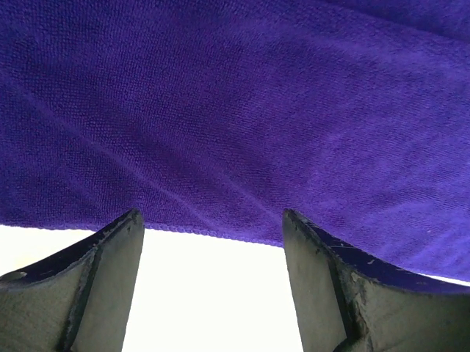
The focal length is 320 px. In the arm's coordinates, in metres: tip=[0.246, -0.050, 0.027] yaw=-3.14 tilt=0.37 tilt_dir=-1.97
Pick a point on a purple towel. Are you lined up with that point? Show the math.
Purple towel: at (210, 113)
Spot straight below the gripper: (207, 197)
Offset right in the picture: about 0.001 m
Offset up in the picture: about 0.046 m
Picture right, in the arm's axes = (cos(yaw), sin(yaw)) = (cos(-3.14), sin(-3.14)) = (-1.000, -0.002)
Picture up, in the arm's axes = (-sin(yaw), cos(yaw)) = (0.002, -1.000)
Move = offset right * picture right + offset up * picture up = 0.001 * (-1.000, -0.002) + 0.046 * (0.002, -1.000) = (-0.001, -0.046) m
New position = tip + move = (0.246, -0.050) + (-0.001, -0.046) = (0.245, -0.096) m
Distance to move = sqrt((-0.001)^2 + (-0.046)^2) = 0.046 m
Lined up (within 0.02 m)? 0.046 >= 0.02, so no
